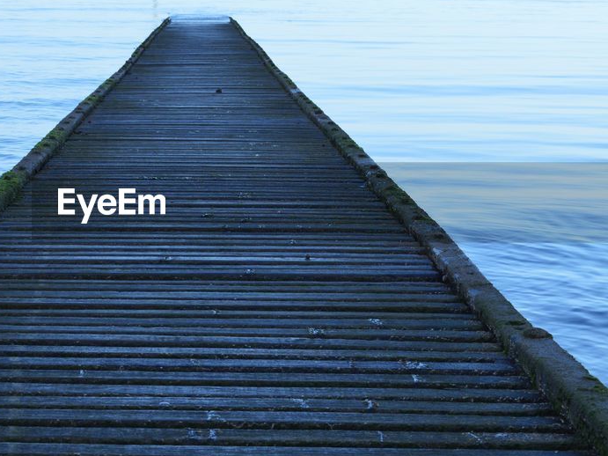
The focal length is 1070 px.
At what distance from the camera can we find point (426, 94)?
32.7 m

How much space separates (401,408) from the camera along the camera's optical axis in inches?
196

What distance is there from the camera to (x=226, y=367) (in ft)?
17.9

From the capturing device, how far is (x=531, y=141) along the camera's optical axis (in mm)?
24250

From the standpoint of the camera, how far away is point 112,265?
7.21m

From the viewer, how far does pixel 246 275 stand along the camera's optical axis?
7065 mm

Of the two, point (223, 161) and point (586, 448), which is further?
point (223, 161)

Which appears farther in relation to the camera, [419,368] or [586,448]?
[419,368]

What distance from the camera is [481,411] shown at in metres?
5.01

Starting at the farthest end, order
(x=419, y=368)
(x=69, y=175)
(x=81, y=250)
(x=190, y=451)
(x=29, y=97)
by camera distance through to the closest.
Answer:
1. (x=29, y=97)
2. (x=69, y=175)
3. (x=81, y=250)
4. (x=419, y=368)
5. (x=190, y=451)

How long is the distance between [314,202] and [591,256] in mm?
5551

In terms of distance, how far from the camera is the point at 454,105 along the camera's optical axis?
99.5 feet

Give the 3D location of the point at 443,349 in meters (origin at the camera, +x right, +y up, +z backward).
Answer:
(0.74, -0.65, -5.82)

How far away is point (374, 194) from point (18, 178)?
3.23 meters

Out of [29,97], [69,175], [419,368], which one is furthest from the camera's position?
[29,97]

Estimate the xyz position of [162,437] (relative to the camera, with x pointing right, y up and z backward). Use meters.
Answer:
(-0.61, -0.90, -4.59)

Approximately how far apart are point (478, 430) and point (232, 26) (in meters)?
30.2

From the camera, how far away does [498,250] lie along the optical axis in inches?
548

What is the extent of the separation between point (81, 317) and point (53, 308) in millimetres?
234

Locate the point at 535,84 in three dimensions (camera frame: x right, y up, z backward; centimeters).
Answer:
(752, 468, -3557)

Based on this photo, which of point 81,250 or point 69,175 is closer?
point 81,250

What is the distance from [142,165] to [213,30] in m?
22.8

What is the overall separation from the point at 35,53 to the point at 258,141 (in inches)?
1360
